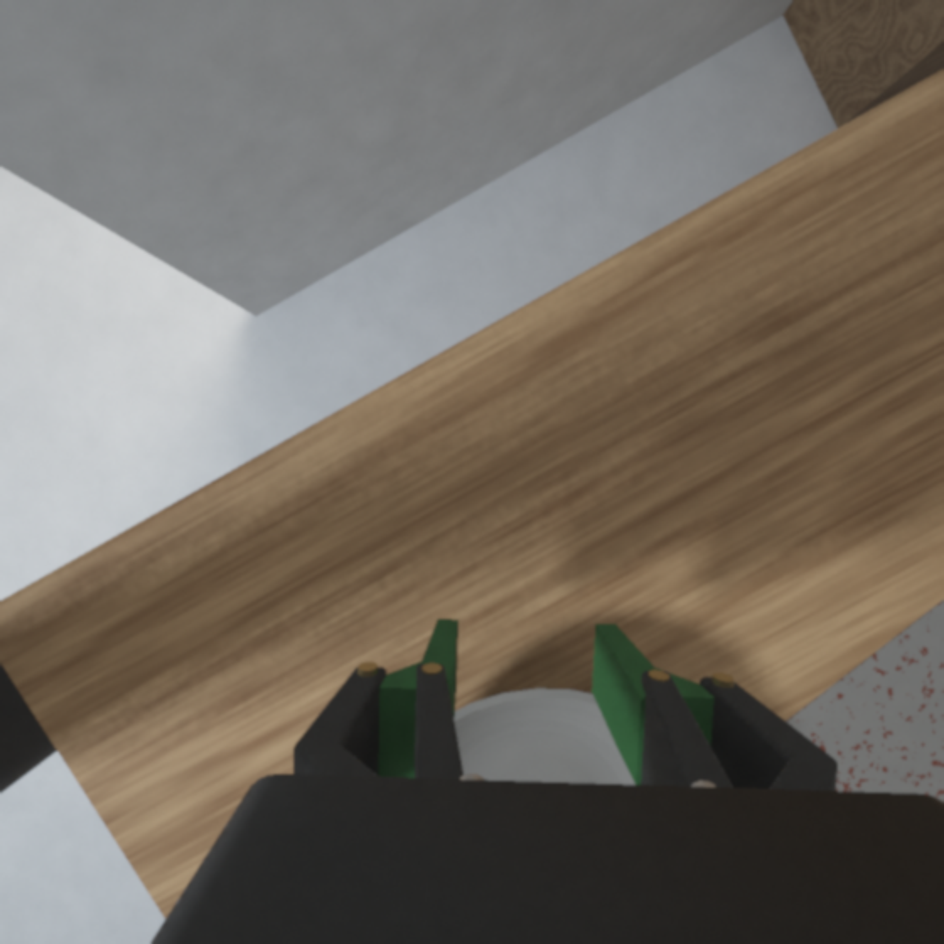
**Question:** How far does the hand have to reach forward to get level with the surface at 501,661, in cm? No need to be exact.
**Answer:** 4 cm

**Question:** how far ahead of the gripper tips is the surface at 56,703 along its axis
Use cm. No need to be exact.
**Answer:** 4 cm

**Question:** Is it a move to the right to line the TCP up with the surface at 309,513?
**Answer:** nope

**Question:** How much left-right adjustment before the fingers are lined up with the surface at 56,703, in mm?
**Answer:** left: 183 mm

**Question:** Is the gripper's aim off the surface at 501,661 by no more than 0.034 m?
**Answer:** yep

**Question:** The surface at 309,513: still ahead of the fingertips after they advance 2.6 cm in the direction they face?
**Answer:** yep

